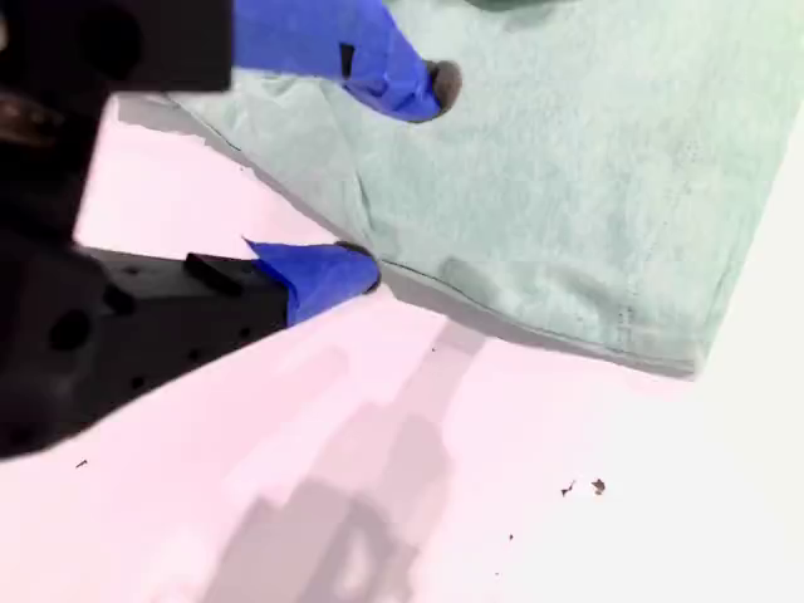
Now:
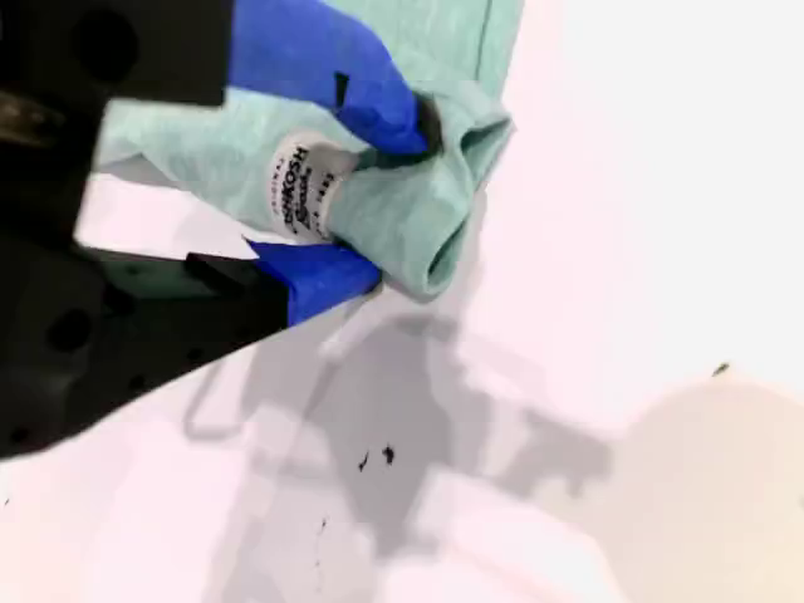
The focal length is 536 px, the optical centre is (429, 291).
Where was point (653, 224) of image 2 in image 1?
out of view
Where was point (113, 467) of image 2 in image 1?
[230, 463]
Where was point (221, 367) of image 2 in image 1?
[403, 390]
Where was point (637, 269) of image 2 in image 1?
out of view
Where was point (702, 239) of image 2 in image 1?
out of view
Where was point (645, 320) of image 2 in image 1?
out of view
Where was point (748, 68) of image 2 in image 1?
out of view
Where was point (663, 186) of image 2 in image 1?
out of view
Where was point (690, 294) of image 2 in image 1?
out of view
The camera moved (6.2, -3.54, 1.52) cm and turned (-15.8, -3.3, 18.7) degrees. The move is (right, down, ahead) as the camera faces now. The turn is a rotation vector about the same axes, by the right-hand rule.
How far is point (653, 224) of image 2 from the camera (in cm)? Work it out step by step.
Match in image 1: out of view, so can't triangulate
Estimated depth: about 8.8 cm
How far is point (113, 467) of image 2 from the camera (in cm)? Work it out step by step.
Match in image 1: (230, 463)
Lens distortion: too large to triangulate
Estimated depth: about 17.7 cm
